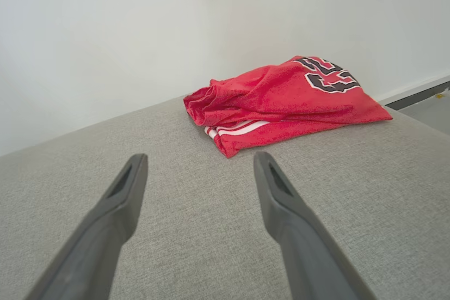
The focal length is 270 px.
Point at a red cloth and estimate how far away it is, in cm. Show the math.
Pixel: (293, 99)
Edges: (195, 122), (358, 84)
Size in the image = √((358 - 195)² + (122 - 84)²) = 167 px
Actual size ≈ 19.6 cm
Distance = focal length × actual size / size in the image = 270 × 19.6 / 167 = 31.7 cm
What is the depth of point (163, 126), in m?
0.374
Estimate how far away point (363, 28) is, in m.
0.689
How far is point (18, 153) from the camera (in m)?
0.424
